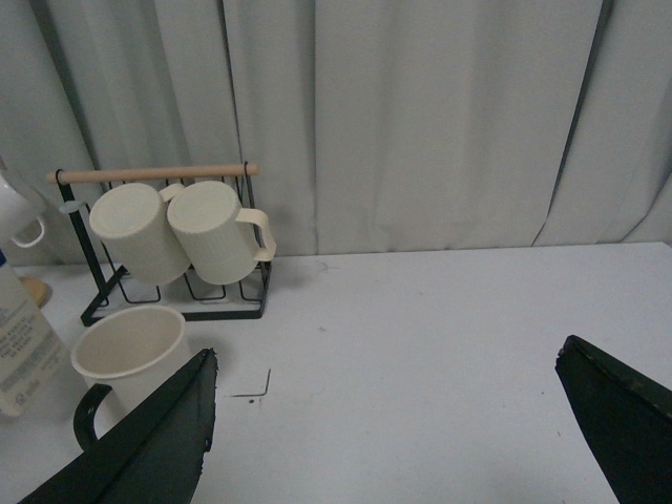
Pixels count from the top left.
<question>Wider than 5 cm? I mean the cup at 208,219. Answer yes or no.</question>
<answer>yes</answer>
